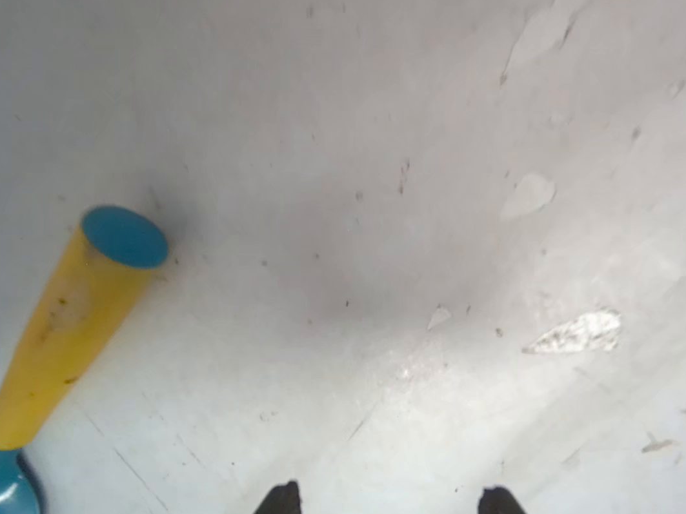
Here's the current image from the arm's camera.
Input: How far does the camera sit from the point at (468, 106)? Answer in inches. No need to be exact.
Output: 5 inches
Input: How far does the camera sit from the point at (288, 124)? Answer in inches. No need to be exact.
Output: 6 inches
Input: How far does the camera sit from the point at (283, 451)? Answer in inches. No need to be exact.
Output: 7 inches
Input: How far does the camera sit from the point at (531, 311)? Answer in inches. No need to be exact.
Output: 5 inches
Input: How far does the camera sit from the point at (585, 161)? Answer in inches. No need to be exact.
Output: 5 inches
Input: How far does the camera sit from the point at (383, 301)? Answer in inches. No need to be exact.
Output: 6 inches
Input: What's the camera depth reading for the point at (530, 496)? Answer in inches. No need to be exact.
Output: 6 inches
